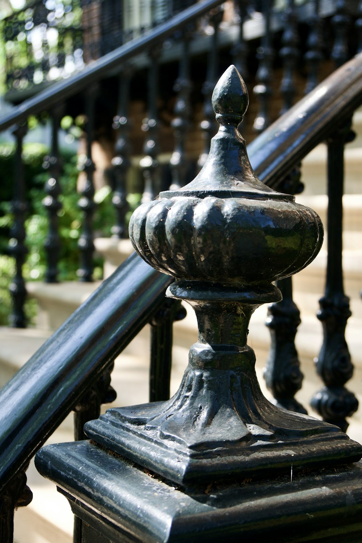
the pointed finial depth value:
943 millimetres
the iron baluster at 335,301/the ornate metal cap closer to camera:
the ornate metal cap
the point at 166,434 distance from viewpoint:
879 millimetres
